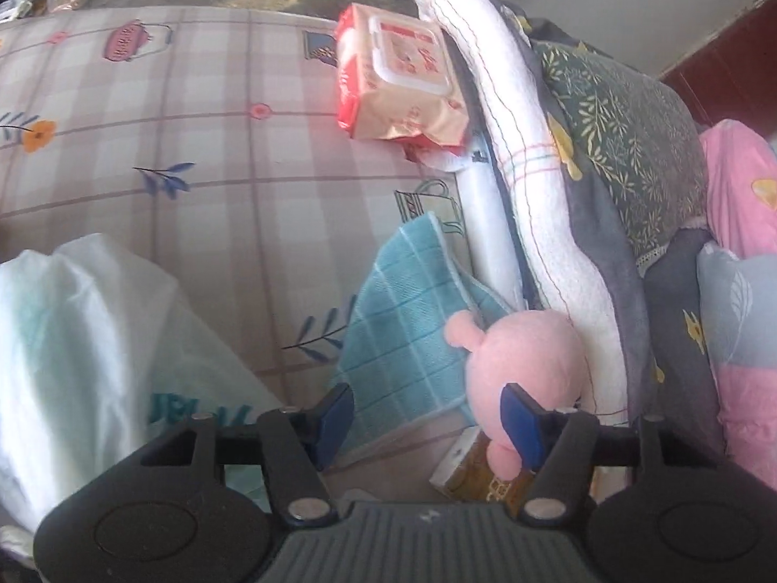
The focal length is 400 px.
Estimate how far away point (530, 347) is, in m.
0.246
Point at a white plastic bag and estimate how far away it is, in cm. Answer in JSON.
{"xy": [102, 352], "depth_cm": 11.3}
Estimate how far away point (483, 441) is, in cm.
28.7
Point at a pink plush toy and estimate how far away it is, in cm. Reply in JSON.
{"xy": [533, 349], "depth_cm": 24.6}
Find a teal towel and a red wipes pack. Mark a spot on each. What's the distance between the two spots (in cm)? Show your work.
Teal towel: pixel (401, 371), depth ≈ 27.5 cm
Red wipes pack: pixel (398, 87), depth ≈ 30.0 cm
Difference across the image ≈ 22.4 cm
Depth difference = 30.0 - 27.5 = 2.5 cm
Total distance = √(difference across the image² + depth difference²) = √(22.4² + 2.5²) = 22.5 cm
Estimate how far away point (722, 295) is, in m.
0.431
